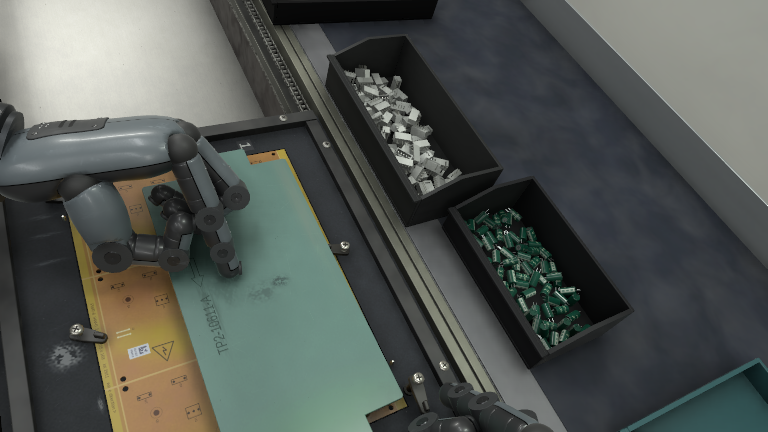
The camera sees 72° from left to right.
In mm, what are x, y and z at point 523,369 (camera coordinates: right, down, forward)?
(100, 110, 380)

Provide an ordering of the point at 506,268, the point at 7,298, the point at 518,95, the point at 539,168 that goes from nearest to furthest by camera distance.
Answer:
the point at 7,298 < the point at 506,268 < the point at 539,168 < the point at 518,95

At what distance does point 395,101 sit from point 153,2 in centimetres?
43.7

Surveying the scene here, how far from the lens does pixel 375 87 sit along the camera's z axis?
501 mm

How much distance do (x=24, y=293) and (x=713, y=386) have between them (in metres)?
0.473

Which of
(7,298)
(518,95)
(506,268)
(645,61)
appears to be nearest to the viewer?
(7,298)

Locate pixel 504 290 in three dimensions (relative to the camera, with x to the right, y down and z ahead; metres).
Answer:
(0.087, 0.054, 0.382)

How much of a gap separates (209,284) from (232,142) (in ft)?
0.474

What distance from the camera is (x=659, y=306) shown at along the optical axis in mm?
445

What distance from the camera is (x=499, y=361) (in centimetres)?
37.9

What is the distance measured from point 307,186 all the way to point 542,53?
36.2 cm

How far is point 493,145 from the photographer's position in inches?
20.29

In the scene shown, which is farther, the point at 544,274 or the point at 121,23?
the point at 121,23

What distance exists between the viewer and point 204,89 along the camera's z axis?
658 millimetres

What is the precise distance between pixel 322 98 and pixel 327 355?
256 mm

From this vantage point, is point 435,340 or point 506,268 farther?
point 506,268

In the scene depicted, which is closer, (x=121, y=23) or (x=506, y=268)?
(x=506, y=268)

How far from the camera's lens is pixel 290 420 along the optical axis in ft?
1.031

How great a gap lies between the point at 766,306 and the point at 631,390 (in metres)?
0.187

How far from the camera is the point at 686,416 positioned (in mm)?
386

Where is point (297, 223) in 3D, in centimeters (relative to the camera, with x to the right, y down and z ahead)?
(-6.5, 0.6, 39.8)

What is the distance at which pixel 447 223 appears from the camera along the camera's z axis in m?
0.429

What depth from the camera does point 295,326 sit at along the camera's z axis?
0.349m
